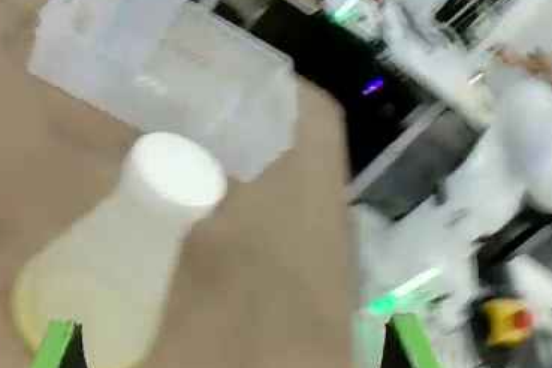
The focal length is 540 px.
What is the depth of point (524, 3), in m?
4.076
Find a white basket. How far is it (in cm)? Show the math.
Pixel: (214, 109)
Endpoints: (48, 5), (294, 129)
Size in pixels = sqrt((294 - 48)^2 + (129 - 5)^2) = 275 px
Real size ≈ 29.4 cm
Distance = focal length * real size / size in pixels = 540 * 29.4 / 275 = 57.7 cm
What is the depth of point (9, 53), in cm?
53.0
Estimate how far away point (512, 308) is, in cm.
87.2
